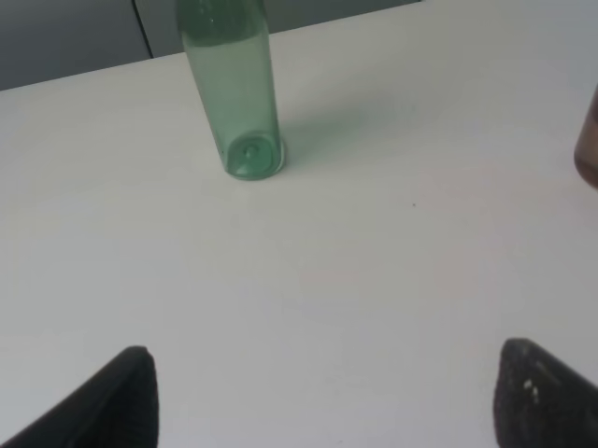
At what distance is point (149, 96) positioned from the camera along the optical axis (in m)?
0.601

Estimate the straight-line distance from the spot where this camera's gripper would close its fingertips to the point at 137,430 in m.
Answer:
0.039

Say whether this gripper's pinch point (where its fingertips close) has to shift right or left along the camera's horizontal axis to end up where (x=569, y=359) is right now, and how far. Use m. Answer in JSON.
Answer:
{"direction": "right", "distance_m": 0.166}

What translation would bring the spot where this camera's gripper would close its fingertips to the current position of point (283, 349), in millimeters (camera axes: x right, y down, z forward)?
(-18, 54, 267)

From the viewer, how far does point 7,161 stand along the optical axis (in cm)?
54.7

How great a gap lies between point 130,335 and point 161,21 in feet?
1.613

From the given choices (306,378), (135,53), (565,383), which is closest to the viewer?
(565,383)

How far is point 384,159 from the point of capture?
1.694ft

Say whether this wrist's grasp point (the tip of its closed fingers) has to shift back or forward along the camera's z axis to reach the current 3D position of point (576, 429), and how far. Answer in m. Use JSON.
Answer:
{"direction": "back", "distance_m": 0.036}

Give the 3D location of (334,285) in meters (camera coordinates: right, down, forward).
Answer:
(0.022, 0.043, 0.424)

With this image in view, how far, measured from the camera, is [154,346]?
40.2 centimetres

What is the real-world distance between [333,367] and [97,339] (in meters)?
0.172

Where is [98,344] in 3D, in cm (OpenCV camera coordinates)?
(-14.7, 8.4, 40.8)

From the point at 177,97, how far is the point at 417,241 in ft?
1.005

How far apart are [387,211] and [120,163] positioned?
255 mm

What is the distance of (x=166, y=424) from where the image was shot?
361 millimetres

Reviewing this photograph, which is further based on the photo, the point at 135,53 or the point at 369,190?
the point at 135,53

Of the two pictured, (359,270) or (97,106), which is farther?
(97,106)

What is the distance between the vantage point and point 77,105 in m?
0.598

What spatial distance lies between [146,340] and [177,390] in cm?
5.0

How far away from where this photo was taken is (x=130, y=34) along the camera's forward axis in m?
0.751

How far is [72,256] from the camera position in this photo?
1.526 ft

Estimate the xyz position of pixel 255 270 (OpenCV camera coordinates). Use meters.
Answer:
(-0.038, 0.034, 0.442)

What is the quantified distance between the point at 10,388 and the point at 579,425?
0.396 meters

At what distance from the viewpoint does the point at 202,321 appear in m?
0.413

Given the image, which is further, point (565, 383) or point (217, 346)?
point (217, 346)

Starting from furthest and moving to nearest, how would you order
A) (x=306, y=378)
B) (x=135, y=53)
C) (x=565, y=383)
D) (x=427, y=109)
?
(x=135, y=53) > (x=427, y=109) > (x=306, y=378) > (x=565, y=383)
